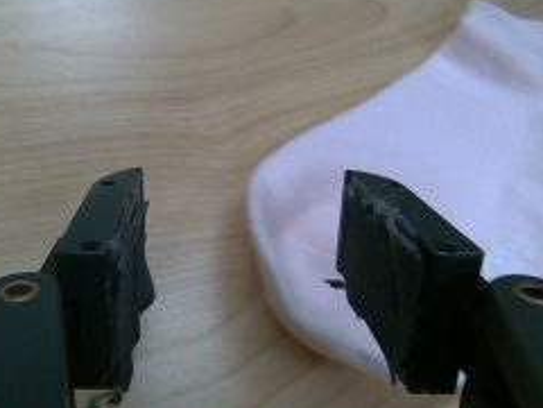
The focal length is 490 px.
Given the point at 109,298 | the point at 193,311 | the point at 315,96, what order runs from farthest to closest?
the point at 315,96
the point at 193,311
the point at 109,298

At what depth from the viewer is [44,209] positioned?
0.365 ft

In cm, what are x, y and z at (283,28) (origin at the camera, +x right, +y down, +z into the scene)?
(0.4, -6.2, 17.5)

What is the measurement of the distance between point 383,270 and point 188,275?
1.91 inches

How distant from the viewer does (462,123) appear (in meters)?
0.173

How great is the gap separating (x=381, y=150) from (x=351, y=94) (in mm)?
25

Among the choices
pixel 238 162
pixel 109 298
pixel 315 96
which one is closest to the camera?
pixel 109 298

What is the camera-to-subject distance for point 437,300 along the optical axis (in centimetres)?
7.6

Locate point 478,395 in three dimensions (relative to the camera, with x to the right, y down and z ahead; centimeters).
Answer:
(2.9, 2.7, 7.5)

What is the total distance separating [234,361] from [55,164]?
2.58 inches

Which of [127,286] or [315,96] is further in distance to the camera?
[315,96]

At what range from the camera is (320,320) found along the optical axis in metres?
0.113

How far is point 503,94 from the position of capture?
18.7cm

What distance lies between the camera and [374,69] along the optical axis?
0.179 m

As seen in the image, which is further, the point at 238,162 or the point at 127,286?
the point at 238,162

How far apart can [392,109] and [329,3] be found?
5.5cm

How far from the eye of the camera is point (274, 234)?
124mm

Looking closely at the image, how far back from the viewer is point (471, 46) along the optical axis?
7.52 inches

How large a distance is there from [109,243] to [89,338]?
1.5 cm

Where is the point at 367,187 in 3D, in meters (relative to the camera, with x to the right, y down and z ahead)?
(0.017, -0.003, 0.096)

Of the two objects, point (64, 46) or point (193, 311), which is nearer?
point (193, 311)

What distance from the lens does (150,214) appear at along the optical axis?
121 mm

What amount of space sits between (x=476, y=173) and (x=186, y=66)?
3.75 inches
